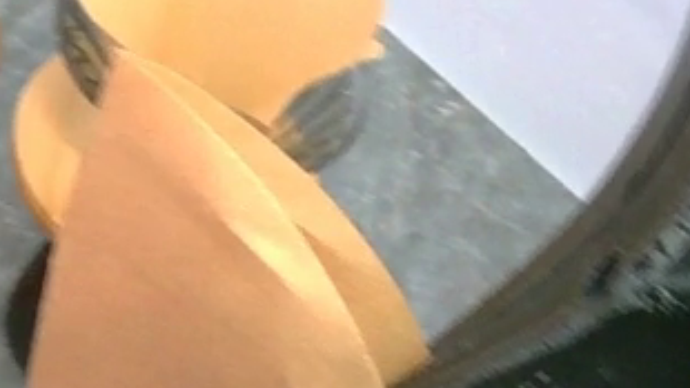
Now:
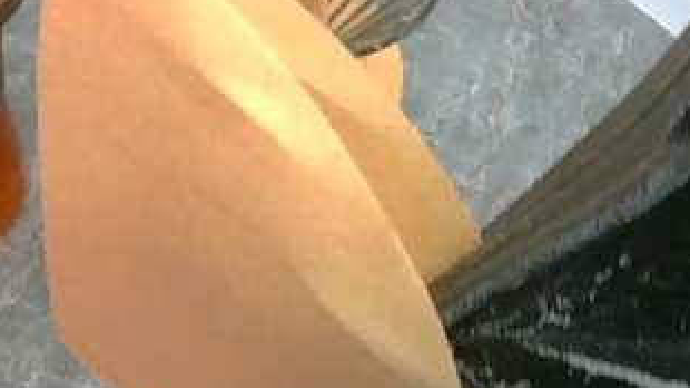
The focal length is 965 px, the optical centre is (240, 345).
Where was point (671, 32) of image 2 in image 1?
[538, 162]
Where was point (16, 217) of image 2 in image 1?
out of view
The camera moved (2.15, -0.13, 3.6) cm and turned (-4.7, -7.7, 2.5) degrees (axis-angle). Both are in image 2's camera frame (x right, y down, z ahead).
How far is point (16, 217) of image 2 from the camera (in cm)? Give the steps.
Same point in image 1: out of view, so can't triangulate
Depth ≈ 44.1 cm
